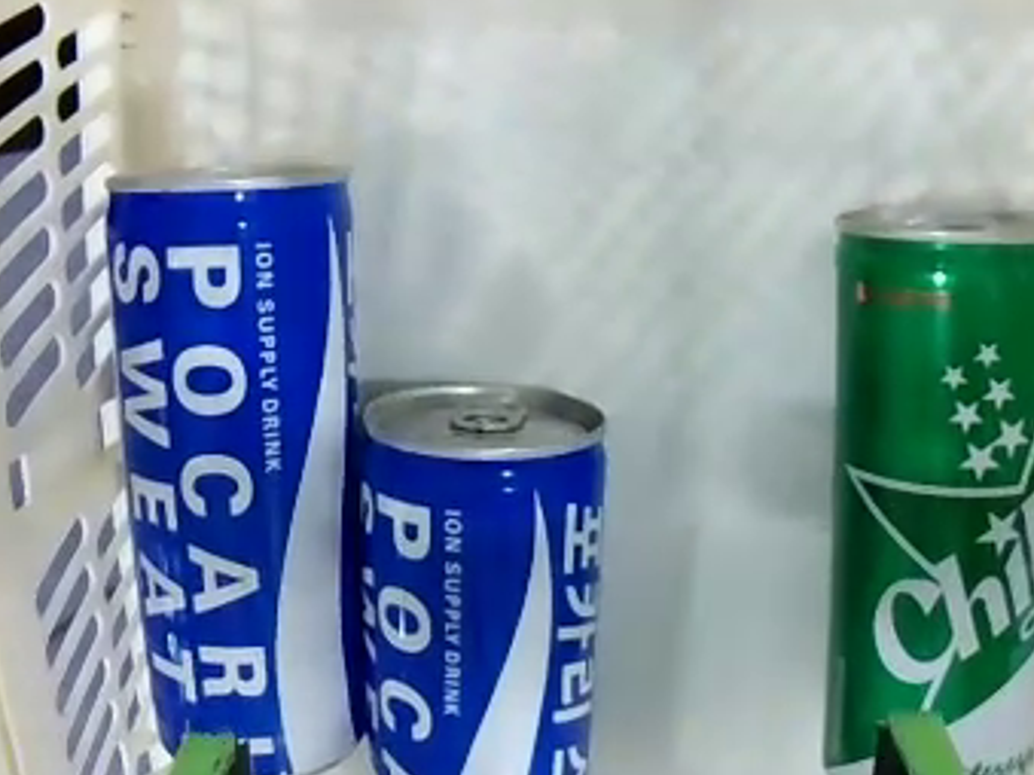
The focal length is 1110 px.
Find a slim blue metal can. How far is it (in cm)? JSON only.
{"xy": [483, 474], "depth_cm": 20.2}
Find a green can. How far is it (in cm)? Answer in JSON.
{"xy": [956, 303], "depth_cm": 18.7}
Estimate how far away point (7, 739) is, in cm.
18.7
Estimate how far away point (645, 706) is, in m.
0.278
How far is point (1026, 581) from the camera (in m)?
0.203
